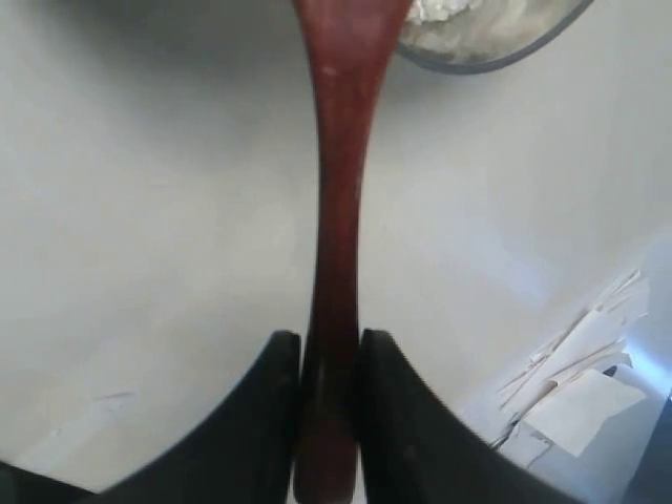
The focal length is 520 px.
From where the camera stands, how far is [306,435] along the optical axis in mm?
100

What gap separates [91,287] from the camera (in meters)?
0.209

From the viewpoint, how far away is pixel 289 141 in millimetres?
223

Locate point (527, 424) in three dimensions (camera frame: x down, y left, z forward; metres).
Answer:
(0.206, -0.205, 0.554)

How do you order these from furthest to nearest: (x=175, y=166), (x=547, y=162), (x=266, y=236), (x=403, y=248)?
(x=547, y=162)
(x=403, y=248)
(x=266, y=236)
(x=175, y=166)

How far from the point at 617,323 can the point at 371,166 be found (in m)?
0.460

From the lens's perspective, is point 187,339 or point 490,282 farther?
point 490,282

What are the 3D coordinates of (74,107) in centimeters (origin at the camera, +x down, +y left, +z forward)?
(-4.0, 8.5, 17.0)

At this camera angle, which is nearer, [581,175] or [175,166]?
[175,166]

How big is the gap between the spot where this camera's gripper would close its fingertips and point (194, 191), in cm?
11.7

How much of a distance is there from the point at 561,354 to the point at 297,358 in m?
0.503

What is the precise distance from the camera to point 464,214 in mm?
326

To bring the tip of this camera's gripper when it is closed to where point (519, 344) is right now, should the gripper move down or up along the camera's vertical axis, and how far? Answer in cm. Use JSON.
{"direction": "down", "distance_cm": 7.5}

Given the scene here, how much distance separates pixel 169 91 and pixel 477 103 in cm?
16.4

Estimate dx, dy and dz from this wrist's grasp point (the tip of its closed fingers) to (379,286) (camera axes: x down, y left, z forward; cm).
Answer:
(0.2, -2.8, 19.8)

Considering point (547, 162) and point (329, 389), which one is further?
point (547, 162)

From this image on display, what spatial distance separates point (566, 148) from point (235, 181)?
23.9 cm

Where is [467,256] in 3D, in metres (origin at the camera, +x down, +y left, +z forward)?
(0.018, -0.091, 0.355)

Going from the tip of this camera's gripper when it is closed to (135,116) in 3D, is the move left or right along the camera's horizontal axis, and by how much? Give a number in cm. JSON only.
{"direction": "left", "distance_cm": 6.9}

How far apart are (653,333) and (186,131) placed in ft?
2.495

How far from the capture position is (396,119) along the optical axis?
0.250 meters

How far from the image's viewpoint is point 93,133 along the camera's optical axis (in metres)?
0.178

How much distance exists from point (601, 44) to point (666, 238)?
32.9 centimetres

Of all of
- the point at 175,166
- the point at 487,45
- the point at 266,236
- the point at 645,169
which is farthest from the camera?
the point at 645,169

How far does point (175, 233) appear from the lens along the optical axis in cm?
21.7

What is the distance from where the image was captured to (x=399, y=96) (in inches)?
9.59

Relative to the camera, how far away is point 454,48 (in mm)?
166
